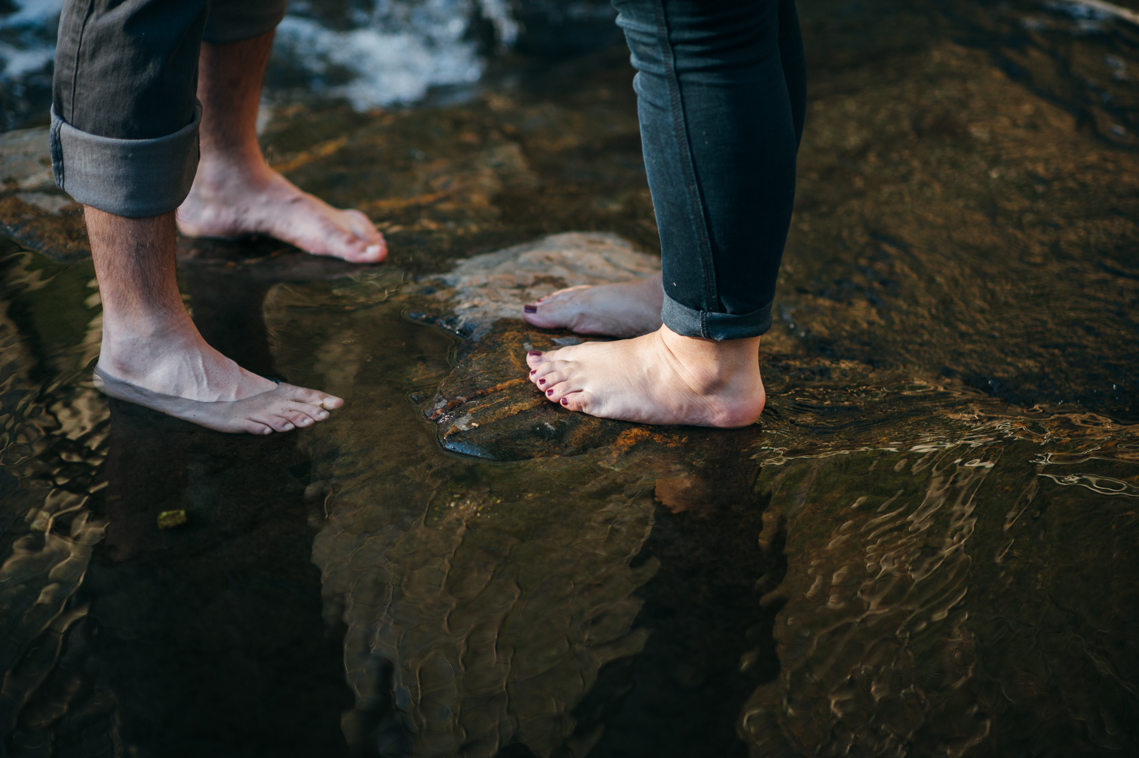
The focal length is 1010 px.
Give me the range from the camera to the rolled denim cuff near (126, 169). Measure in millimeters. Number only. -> 1042
